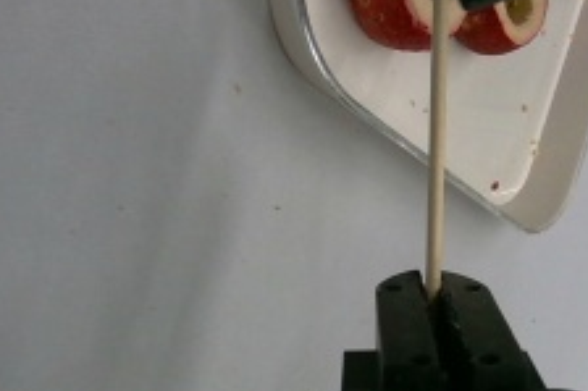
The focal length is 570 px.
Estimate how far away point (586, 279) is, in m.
0.30
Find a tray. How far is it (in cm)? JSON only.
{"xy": [523, 93], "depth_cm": 21.1}
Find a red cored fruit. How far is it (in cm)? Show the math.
Location: (500, 27)
Edge pixels: (465, 43), (548, 5)
Apparent span = √((548 − 465)² + (43 − 5)²) = 91 px
Physical span ≈ 2.8 cm
Depth = focal length × physical span ÷ apparent span = 570 × 2.8 ÷ 91 = 17.5 cm
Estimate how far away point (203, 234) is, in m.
0.13
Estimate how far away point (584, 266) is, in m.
0.29
